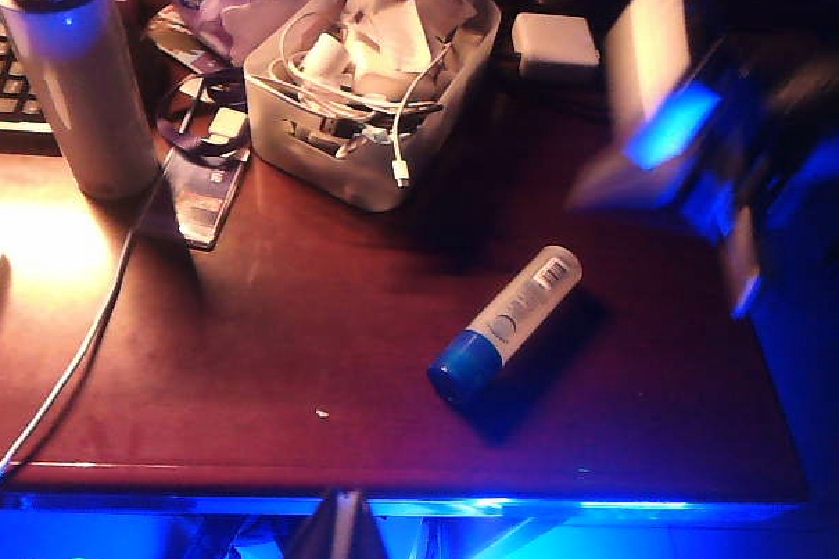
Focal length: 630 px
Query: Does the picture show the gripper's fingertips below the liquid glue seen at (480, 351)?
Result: Yes
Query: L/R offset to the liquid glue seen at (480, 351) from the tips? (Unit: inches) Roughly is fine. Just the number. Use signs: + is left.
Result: -2
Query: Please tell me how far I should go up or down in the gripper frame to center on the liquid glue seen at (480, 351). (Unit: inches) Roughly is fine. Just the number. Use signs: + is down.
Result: 8
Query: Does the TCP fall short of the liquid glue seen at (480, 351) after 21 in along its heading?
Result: No
